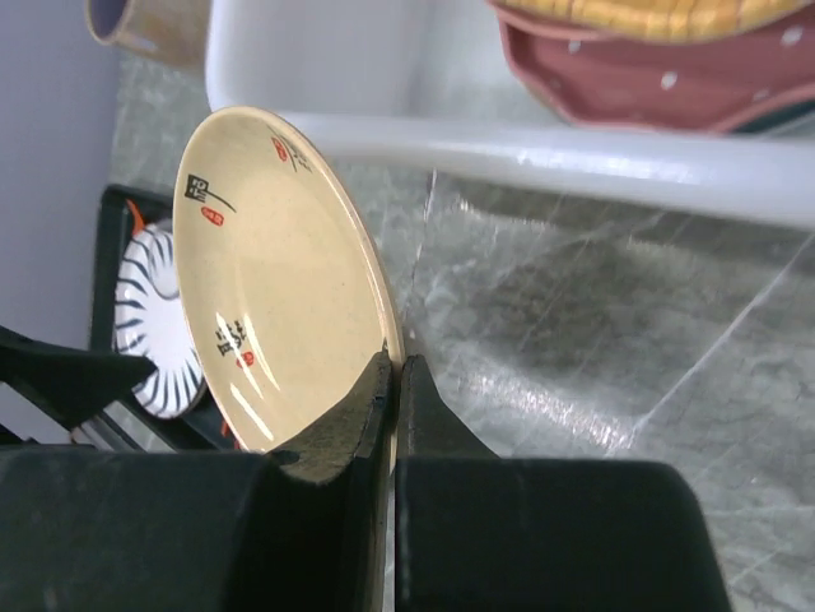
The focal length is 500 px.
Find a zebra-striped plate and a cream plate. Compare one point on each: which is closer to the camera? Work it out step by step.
Zebra-striped plate: pixel (148, 319), depth ≈ 55.4 cm
Cream plate: pixel (289, 313), depth ≈ 20.9 cm
Depths: 20.9 < 55.4
Closer to the camera: cream plate
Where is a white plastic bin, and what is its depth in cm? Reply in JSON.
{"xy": [391, 82], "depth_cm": 32.2}
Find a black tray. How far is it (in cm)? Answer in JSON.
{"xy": [201, 427], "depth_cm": 50.6}
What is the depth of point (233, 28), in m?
0.253
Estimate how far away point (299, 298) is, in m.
0.202
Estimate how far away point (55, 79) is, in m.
0.588
